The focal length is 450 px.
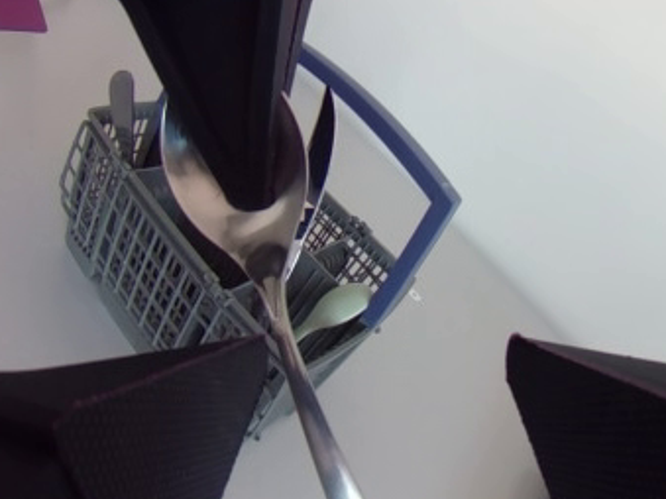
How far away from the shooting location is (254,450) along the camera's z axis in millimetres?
285

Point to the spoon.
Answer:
(297, 382)

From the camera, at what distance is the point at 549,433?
80 mm

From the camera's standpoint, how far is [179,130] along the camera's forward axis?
0.407ft

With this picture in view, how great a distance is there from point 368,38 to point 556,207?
0.496 metres

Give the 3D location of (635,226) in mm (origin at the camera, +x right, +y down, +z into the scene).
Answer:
(479, -32, 594)

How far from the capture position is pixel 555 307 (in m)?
0.696

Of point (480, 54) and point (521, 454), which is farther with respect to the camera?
point (480, 54)

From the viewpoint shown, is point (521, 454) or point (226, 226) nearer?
point (226, 226)

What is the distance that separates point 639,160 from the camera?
0.574 meters

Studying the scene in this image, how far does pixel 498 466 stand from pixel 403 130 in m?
0.342

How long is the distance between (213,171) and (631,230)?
0.696m

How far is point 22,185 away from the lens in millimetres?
325

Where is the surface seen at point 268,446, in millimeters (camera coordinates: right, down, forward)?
(-49, 139, 293)

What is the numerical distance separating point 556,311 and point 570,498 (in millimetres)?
715

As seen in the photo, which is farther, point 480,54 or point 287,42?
point 480,54

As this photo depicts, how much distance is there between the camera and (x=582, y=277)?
0.661 metres

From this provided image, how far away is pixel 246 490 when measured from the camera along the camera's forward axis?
10.20 inches
